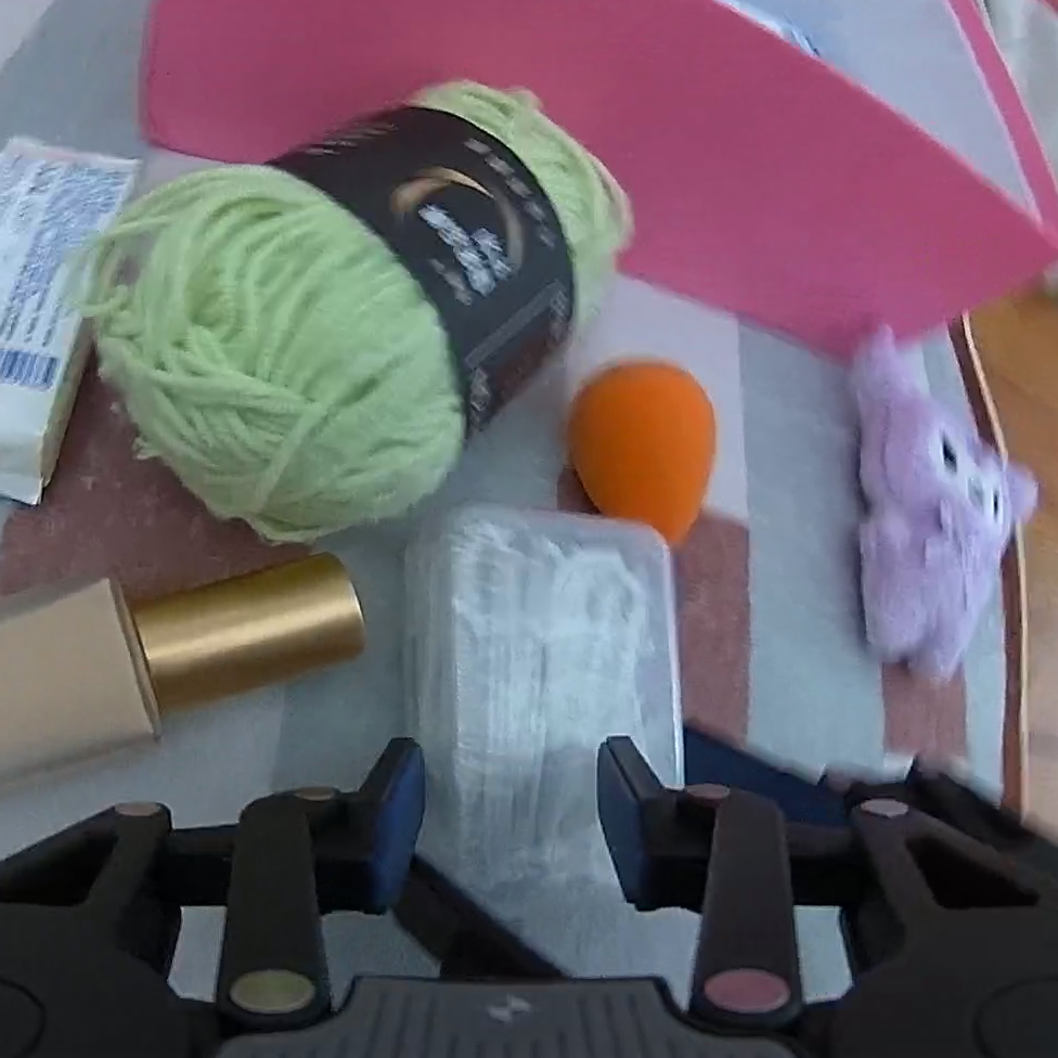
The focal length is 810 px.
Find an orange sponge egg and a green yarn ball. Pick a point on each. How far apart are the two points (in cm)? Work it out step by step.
Orange sponge egg: pixel (643, 435), depth ≈ 19.6 cm
Green yarn ball: pixel (323, 332), depth ≈ 12.7 cm
Difference in the image plane ≈ 6.4 cm
Depth difference = 19.6 - 12.7 = 6.9 cm
Distance = √(difference in the image plane² + depth difference²) = √(6.4² + 6.9²) = 9.4 cm
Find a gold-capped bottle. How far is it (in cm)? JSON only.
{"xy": [85, 669], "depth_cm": 12.5}
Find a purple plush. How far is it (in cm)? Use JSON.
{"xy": [930, 517], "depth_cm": 24.4}
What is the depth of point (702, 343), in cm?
26.0
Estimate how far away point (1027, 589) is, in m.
0.329
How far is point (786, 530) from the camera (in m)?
0.253
